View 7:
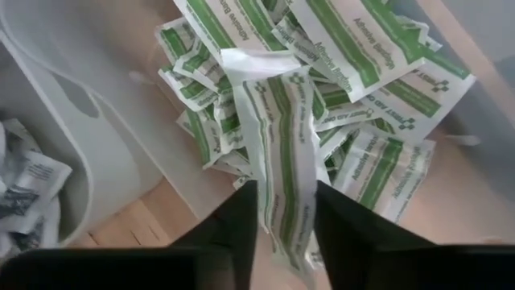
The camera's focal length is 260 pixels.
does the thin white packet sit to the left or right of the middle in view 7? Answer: Right
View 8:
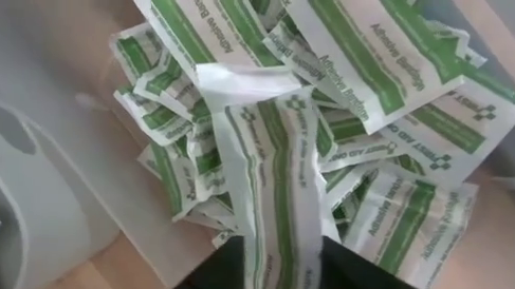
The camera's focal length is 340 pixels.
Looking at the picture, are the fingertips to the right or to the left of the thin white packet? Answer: Left
